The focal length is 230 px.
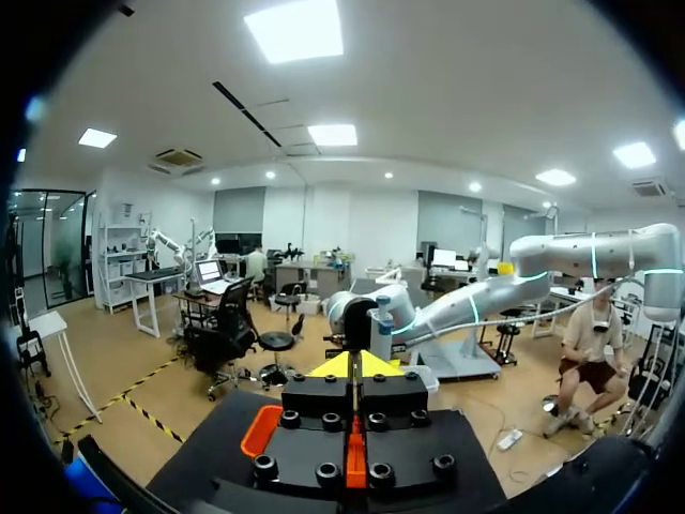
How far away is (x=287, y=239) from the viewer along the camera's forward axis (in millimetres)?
5072

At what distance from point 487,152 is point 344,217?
3.226 meters

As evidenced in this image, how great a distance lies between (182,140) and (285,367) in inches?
127.96

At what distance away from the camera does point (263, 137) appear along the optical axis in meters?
2.591

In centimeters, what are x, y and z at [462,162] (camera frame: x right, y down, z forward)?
(179.9, -173.6, 312.8)

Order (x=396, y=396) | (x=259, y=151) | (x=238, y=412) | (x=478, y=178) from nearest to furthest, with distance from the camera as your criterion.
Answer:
(x=396, y=396) → (x=238, y=412) → (x=259, y=151) → (x=478, y=178)

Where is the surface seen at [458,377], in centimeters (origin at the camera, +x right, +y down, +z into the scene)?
(102.5, 106.7, 185.7)

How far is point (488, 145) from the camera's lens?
232.3 cm

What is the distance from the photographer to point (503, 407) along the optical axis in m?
1.303

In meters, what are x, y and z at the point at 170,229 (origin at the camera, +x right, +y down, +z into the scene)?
(-4.059, -0.851, 3.791)

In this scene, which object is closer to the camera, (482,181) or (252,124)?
(252,124)

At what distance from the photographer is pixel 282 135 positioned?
8.515ft

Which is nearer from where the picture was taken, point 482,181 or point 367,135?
point 367,135

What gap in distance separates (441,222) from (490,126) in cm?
326.7

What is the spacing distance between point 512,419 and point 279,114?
366.1 centimetres

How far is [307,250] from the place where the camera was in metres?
5.058

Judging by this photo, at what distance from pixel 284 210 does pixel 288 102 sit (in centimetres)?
337.3

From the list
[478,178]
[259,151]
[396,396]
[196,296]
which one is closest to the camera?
[396,396]

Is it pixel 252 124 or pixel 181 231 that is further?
pixel 181 231

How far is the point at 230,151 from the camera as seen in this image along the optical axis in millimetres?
2883

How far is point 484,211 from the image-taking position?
4963mm

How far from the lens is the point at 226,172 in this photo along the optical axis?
3.621 meters

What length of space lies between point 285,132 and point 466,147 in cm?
247.2
